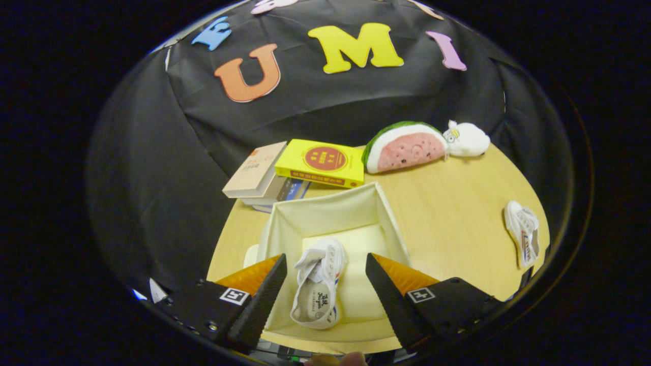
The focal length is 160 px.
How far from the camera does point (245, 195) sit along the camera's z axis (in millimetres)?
427

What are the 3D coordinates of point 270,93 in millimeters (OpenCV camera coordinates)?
(-260, -462, 572)

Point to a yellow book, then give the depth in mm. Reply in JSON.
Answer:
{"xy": [321, 163], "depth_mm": 470}

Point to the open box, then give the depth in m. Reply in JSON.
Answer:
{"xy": [325, 218], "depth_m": 0.309}

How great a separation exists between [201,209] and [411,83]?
3.949ft

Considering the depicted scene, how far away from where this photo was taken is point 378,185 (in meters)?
0.247

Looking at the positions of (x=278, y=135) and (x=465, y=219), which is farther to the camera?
(x=278, y=135)

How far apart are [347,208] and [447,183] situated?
0.341m

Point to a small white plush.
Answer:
(467, 139)

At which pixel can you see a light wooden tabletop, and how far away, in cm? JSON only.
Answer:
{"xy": [447, 214], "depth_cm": 32.3}

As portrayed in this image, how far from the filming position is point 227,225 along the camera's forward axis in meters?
0.482

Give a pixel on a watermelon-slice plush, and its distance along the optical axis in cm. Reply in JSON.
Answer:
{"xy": [404, 147], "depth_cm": 42.1}

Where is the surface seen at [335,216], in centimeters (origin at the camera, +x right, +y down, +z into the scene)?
(1.1, 6.7, 30.5)

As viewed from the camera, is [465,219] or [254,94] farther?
[254,94]

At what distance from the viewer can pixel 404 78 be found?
19.61 inches

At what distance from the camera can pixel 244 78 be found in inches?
19.75

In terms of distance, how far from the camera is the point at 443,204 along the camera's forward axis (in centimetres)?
34.8

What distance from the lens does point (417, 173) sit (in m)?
0.466

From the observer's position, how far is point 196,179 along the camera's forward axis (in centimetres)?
61.5

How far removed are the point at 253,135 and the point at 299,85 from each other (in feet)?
1.144

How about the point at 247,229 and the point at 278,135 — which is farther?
the point at 278,135

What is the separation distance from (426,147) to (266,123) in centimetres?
66.5
